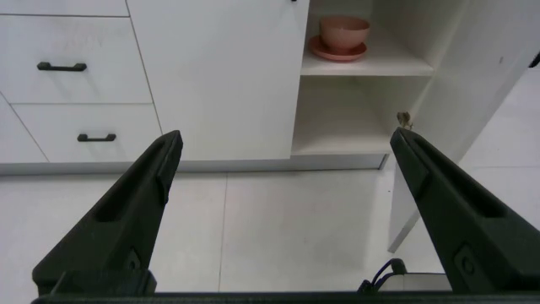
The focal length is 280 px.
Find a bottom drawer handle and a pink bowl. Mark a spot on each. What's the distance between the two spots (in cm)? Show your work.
Bottom drawer handle: at (83, 138), depth ~ 79.7 cm
Pink bowl: at (343, 34), depth ~ 76.3 cm
Offset across the image ~ 79.1 cm
Depth offset = 79.7 - 76.3 = 3.4 cm
Distance = sqrt(offset across the image**2 + depth offset**2) = sqrt(79.1**2 + 3.4**2) = 79.2 cm
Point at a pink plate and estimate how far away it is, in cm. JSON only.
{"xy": [319, 49], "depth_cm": 80.0}
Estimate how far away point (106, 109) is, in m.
0.754
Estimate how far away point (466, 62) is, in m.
0.658
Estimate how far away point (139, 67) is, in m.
0.685
